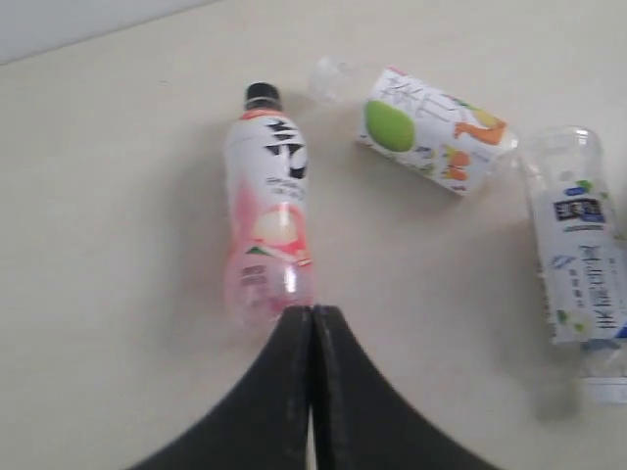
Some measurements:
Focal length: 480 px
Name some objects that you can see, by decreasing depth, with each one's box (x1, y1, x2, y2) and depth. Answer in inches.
- clear plastic bottle: [308, 57, 518, 196]; 15.2 in
- clear plastic bottle: [520, 126, 627, 378]; 13.9 in
- clear plastic bottle: [224, 83, 313, 326]; 12.6 in

